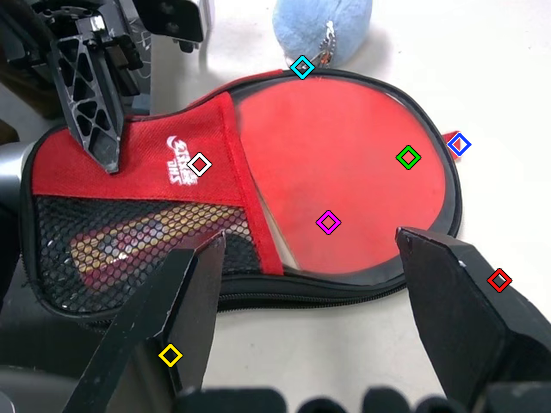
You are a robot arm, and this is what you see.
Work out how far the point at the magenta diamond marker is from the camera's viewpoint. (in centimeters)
21.2 cm.

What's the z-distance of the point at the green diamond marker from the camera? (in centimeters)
23.8 cm.

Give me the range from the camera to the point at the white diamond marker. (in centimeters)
21.4 cm.

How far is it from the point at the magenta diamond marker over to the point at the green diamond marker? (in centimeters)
8.0 cm.

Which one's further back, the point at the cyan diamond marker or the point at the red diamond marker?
The point at the cyan diamond marker.

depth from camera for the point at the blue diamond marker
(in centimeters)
25.7 cm.

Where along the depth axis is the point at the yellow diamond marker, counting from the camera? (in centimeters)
6.1 cm.

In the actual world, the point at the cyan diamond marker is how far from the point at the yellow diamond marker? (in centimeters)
25.4 cm.

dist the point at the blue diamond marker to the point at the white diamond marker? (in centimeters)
19.5 cm.

